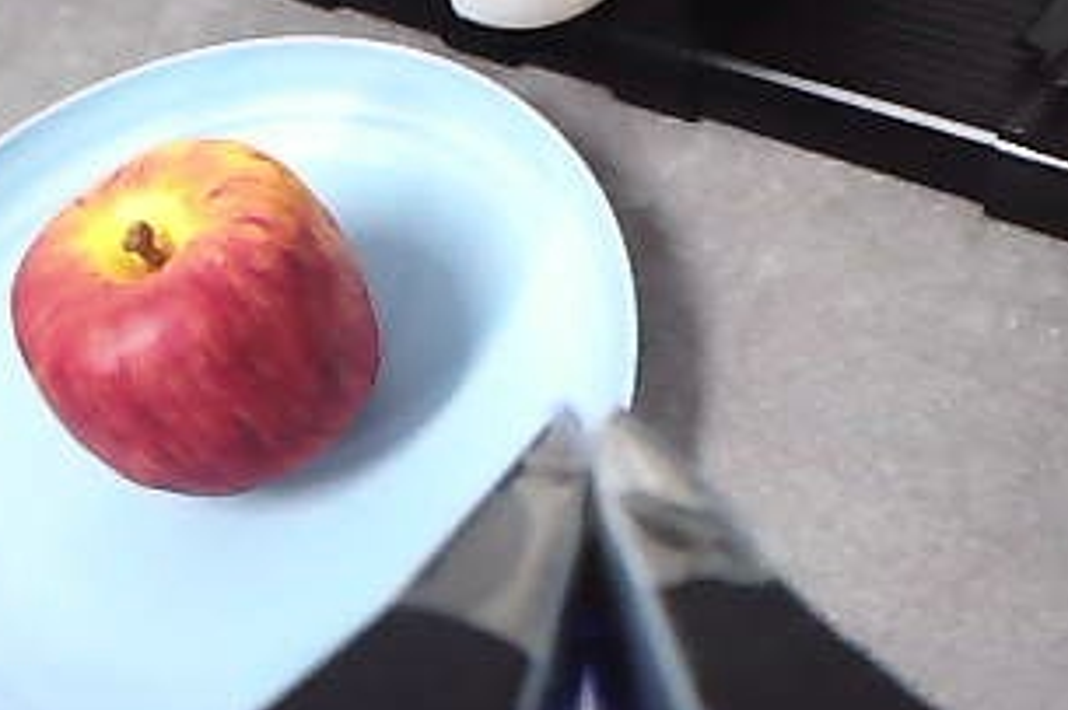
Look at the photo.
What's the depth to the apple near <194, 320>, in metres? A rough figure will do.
0.31 metres

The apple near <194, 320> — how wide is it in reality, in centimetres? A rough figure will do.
7 centimetres

